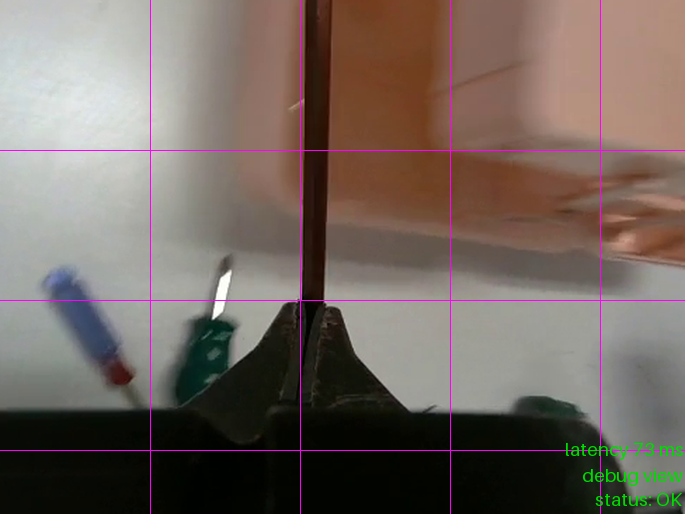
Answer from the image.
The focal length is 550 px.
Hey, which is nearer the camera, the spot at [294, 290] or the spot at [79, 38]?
The spot at [79, 38], I think.
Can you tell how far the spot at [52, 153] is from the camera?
That's 29.8 cm.
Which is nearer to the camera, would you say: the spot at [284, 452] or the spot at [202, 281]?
The spot at [284, 452] is closer to the camera.
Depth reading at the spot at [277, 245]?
Close to 36.7 cm.
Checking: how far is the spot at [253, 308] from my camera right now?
It's about 36.0 cm away.
